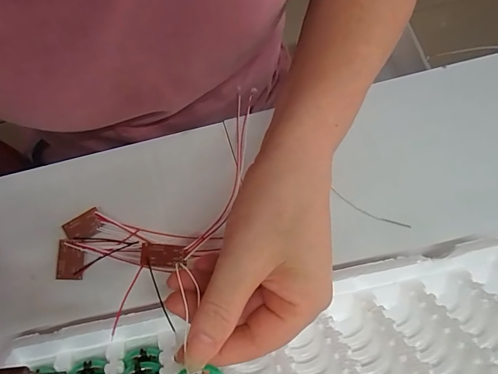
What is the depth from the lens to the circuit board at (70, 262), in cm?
27.5
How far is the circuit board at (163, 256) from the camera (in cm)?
23.3
